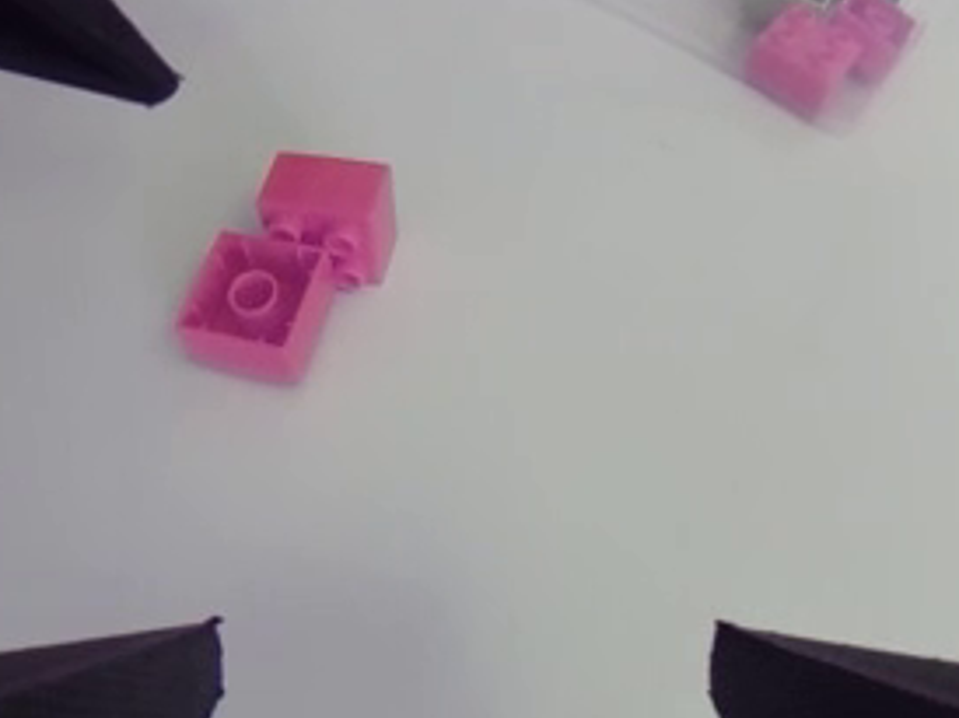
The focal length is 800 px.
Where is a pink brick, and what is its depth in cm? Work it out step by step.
Pixel: (253, 309)
Edges: (234, 372), (278, 239)
Apparent span = √((278 − 234)² + (372 − 239)²) = 140 px
True span ≈ 3.7 cm
Distance from the camera = focal length × true span ÷ apparent span = 800 × 3.7 ÷ 140 = 21.1 cm
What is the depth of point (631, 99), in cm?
25.3
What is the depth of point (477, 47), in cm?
26.2
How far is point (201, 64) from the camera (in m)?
0.259
